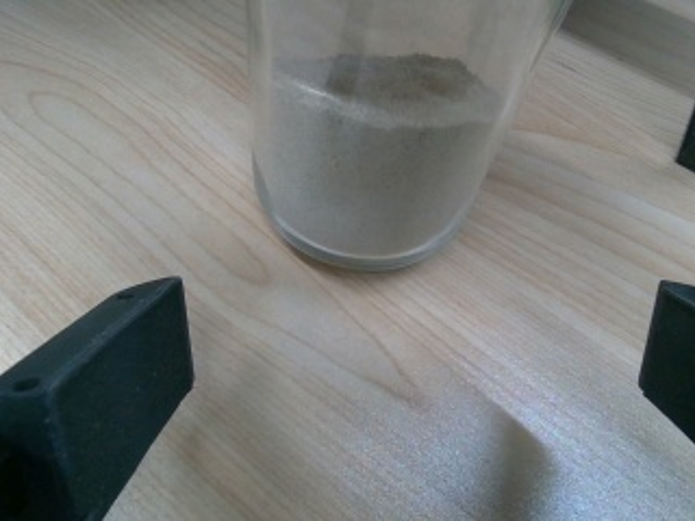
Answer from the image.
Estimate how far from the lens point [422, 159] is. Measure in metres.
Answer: Approximately 0.114 metres.
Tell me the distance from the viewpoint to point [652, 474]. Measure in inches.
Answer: Approximately 4.9 inches.
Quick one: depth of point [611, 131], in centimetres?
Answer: Approximately 21.3 centimetres.
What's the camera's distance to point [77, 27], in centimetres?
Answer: Approximately 21.2 centimetres.
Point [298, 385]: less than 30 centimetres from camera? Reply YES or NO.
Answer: YES.
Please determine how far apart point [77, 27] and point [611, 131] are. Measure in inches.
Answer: Approximately 9.7 inches.
